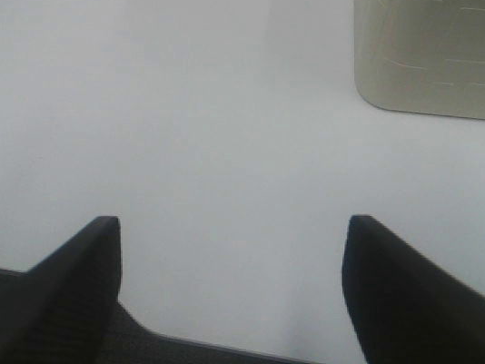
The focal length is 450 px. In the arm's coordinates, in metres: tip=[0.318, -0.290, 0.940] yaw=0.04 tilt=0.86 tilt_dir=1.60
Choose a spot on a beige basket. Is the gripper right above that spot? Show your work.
Beige basket: at (440, 28)
Where the gripper would land: (222, 326)
Error right in the picture ≈ 0.143 m
Error up in the picture ≈ 0.172 m
Picture right, in the arm's axes = (cos(yaw), sin(yaw)) = (cos(0.04), sin(0.04)) = (0.999, 0.040)
Picture up, in the arm's axes = (-sin(yaw), cos(yaw)) = (-0.040, 0.999)
Move = error right × picture right + error up × picture up = 0.143 × (0.999, 0.040) + 0.172 × (-0.040, 0.999) = (0.136, 0.178) m
Target = tip + move = (0.318, -0.290) + (0.136, 0.178) = (0.454, -0.112) m
Distance to move = √(0.136² + 0.178²) = 0.224 m
Lined up (within 0.02 m)? 0.224 ≥ 0.02, so no
